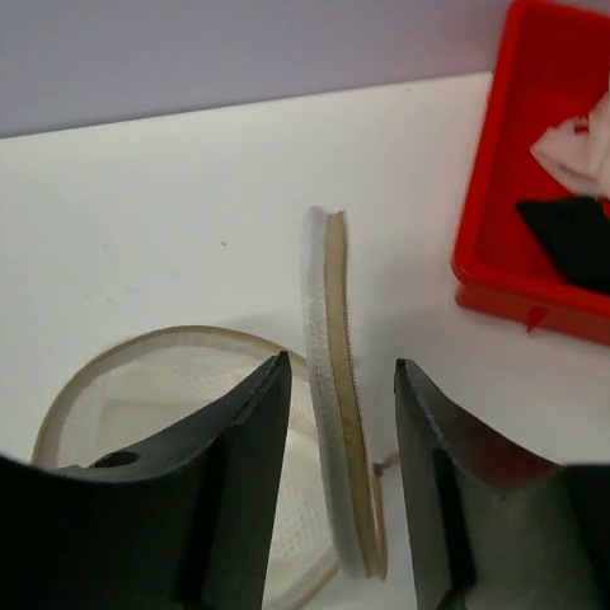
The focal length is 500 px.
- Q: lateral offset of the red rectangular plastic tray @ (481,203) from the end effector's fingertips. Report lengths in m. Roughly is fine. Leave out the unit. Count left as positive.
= -0.09
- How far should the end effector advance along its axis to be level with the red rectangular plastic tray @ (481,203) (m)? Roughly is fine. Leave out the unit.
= 0.19
